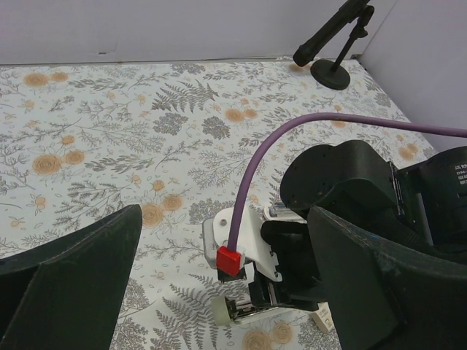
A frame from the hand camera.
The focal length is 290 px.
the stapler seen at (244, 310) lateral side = right
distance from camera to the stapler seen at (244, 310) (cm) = 36
